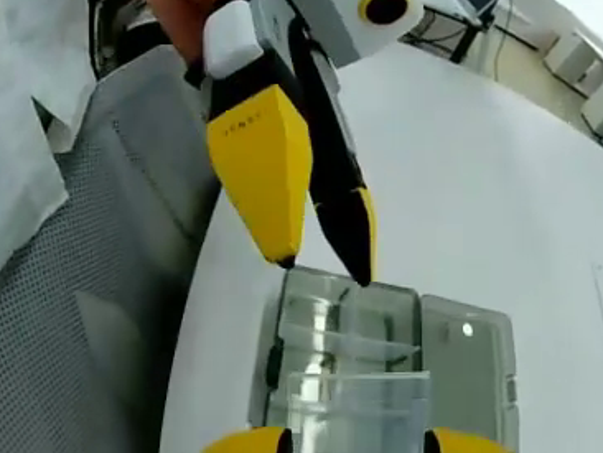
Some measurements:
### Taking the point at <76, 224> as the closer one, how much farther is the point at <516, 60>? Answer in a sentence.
Relative to the point at <76, 224>, the point at <516, 60> is further back by 2.917 m.

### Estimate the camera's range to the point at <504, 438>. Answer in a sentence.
The z-distance from the camera to the point at <504, 438> is 0.238 m.

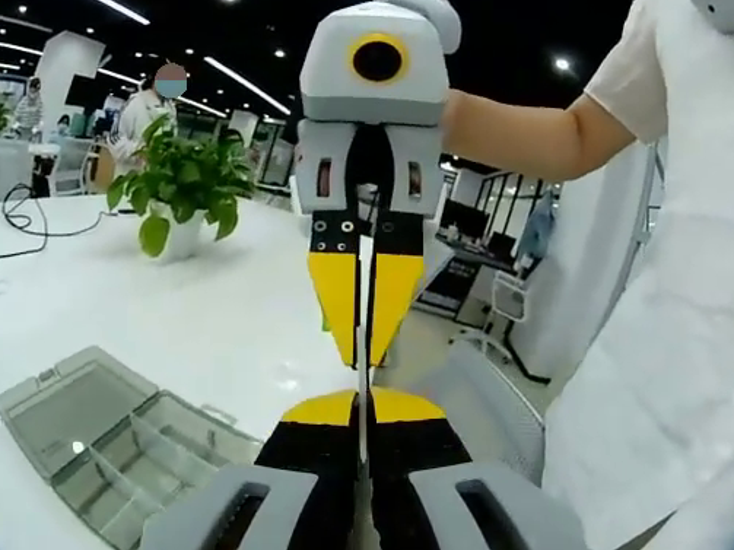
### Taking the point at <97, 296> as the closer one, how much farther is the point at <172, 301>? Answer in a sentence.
Relative to the point at <97, 296>, the point at <172, 301> is further back by 0.102 m.

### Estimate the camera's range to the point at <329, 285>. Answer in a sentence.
The z-distance from the camera to the point at <329, 285> is 0.125 m.

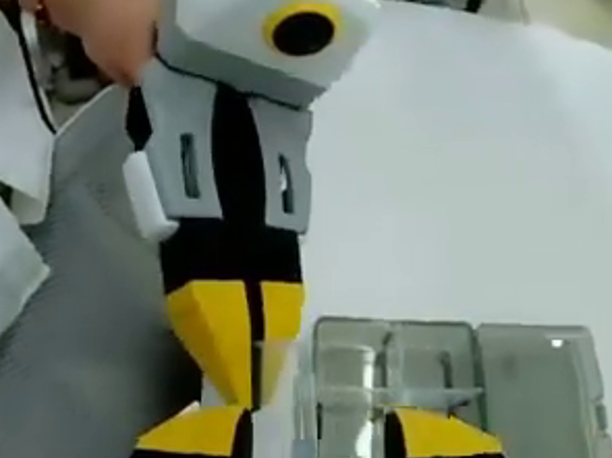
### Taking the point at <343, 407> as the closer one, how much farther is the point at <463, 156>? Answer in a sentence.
Relative to the point at <343, 407>, the point at <463, 156> is further back by 0.165 m.

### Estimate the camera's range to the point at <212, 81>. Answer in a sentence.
The z-distance from the camera to the point at <212, 81> is 0.167 m.

